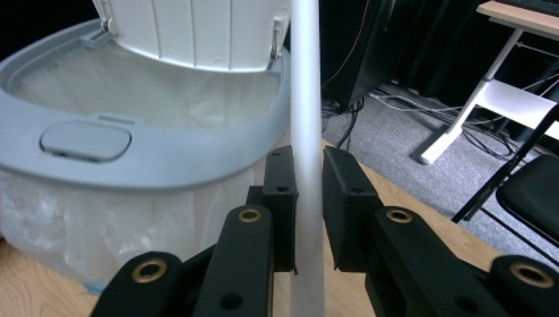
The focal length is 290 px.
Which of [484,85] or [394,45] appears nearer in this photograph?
[484,85]

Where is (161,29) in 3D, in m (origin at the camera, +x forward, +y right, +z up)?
(0.246, -0.101, 0.110)

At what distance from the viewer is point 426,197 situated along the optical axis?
134.6 centimetres

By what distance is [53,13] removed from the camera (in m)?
0.862

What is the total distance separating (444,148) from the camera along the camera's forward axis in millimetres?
1614

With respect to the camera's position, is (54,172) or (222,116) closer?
(54,172)

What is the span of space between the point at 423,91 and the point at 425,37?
0.372m

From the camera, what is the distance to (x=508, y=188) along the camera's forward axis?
31.43 inches

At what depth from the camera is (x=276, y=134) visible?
16.5cm

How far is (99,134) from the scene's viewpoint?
0.139 m

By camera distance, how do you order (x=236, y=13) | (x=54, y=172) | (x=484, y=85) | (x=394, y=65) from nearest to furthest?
1. (x=54, y=172)
2. (x=236, y=13)
3. (x=484, y=85)
4. (x=394, y=65)

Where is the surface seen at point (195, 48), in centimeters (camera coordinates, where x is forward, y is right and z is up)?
(25.3, -7.3, 9.7)

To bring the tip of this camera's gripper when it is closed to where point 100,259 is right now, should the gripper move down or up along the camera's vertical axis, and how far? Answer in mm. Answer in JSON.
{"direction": "down", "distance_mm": 51}

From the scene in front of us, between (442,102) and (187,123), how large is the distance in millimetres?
2133

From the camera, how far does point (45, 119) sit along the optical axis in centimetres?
14.2

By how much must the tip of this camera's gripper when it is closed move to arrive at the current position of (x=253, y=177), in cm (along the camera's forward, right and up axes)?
(4.0, -2.2, -0.4)

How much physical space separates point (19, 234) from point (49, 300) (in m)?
0.198

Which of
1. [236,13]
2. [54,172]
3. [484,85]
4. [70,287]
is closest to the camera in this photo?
[54,172]

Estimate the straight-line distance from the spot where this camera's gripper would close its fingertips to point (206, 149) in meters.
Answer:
0.056

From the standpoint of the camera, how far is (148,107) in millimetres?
309

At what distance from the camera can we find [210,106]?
12.62 inches

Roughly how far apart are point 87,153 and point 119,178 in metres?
0.020

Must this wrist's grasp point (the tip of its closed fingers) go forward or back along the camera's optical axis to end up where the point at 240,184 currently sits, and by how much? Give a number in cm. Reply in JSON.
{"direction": "forward", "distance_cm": 3.5}

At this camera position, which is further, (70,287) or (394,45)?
(394,45)

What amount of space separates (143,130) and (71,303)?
0.912 ft

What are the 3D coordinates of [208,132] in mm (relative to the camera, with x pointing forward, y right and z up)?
(150, -36, 13)

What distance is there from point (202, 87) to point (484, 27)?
1.943m
